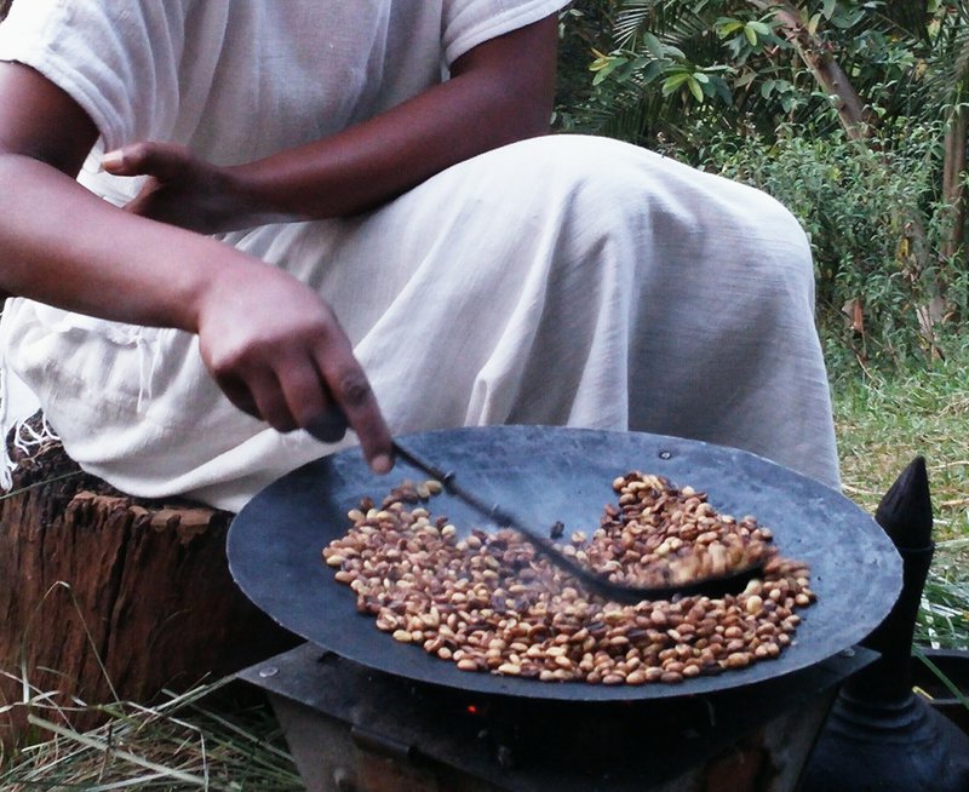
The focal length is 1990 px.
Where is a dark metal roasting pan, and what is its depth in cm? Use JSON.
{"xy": [548, 499], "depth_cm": 124.6}
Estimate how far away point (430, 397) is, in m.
1.301
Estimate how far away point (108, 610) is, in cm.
145.4
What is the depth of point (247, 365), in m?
1.045
